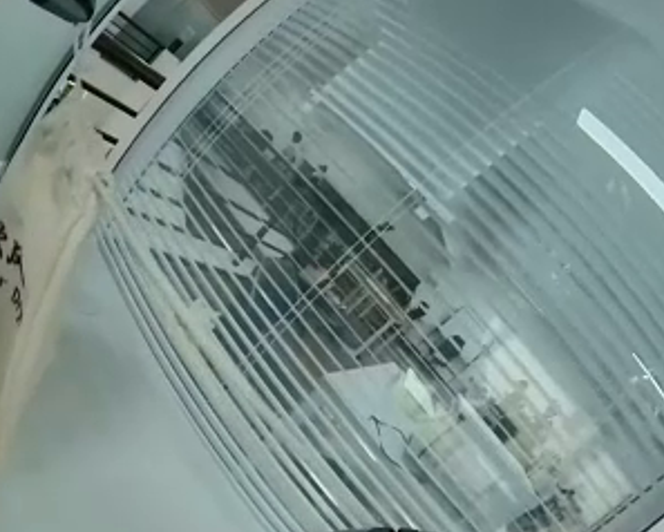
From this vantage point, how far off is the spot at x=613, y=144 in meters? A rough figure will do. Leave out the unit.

0.37

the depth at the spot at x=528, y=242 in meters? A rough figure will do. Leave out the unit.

0.39

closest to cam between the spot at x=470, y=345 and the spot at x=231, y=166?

spot at x=470, y=345

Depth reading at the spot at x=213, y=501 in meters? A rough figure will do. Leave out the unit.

0.37

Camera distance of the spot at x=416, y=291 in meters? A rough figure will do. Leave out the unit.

0.44

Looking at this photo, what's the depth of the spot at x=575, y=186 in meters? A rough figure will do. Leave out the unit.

0.38

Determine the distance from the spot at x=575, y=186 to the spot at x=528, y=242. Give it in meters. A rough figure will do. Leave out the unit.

0.10

